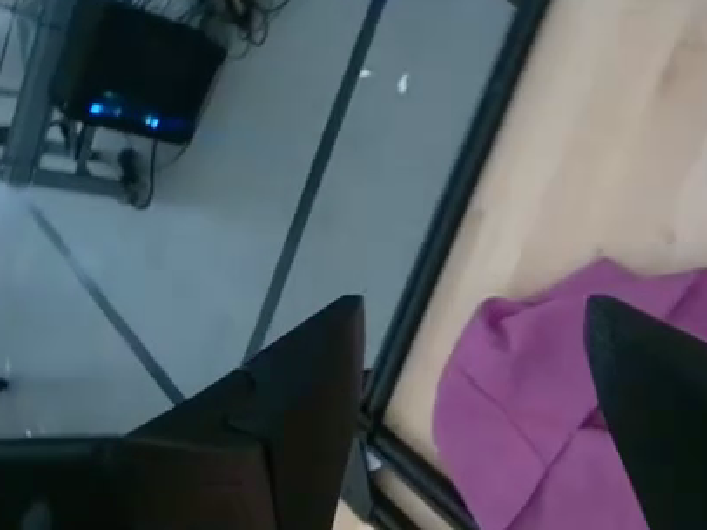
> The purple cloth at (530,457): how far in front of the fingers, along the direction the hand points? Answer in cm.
22.2 cm.
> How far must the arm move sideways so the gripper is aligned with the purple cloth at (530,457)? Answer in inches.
2.4 in to the right.
